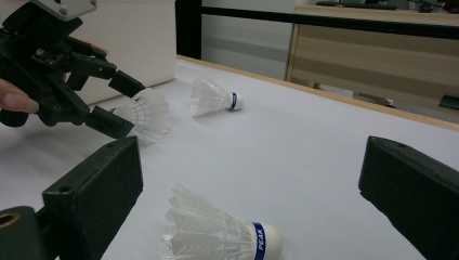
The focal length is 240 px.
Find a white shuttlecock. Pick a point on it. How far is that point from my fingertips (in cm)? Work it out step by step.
Where the fingertips would meet: at (247, 143), depth: about 11.2 cm
White shuttlecock: at (212, 100), depth: about 34.4 cm
Forward = object depth - fingertip depth = 34.4 - 11.2 = 23.2 cm
Right of the fingertips: about -3.3 cm
Down from the fingertips: about -5.0 cm
Distance = sqrt(forward^2 + right^2 + down^2) = sqrt(23.2^2 + (-3.3)^2 + (-5.0)^2) = 24.0 cm
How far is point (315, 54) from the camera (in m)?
1.423
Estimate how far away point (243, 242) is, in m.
0.143
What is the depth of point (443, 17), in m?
0.940
